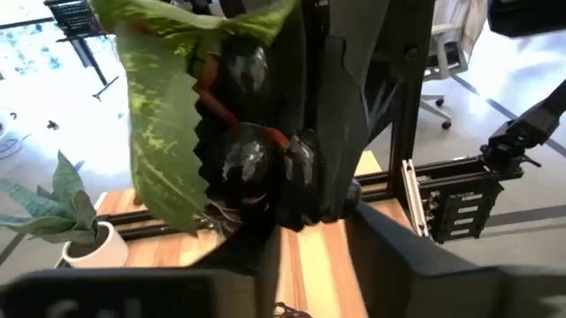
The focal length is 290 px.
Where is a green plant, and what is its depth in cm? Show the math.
Pixel: (59, 222)
Endpoints: (11, 197), (88, 197)
Span in pixels = 88 - 11 = 77 px
Physical span ~ 12.0 cm
Distance = focal length * physical span / span in pixels = 290 * 12.0 / 77 = 45.2 cm
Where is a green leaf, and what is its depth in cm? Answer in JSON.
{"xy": [40, 206], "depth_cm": 48.7}
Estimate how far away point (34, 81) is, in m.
4.30
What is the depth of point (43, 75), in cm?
427.9
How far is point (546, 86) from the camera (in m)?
2.53
